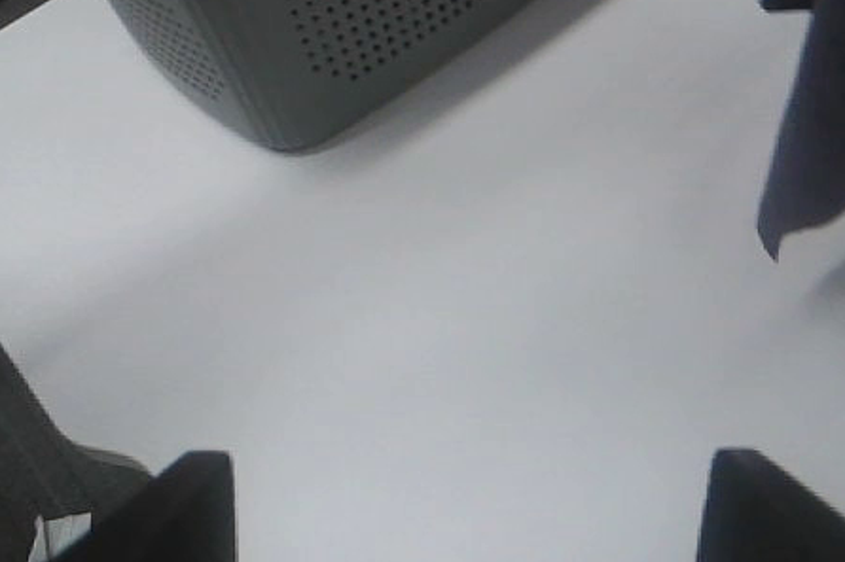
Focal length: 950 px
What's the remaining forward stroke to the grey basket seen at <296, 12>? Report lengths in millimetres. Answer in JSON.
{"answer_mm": 377}
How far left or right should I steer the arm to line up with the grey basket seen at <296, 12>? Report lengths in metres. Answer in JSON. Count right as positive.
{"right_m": -0.075}
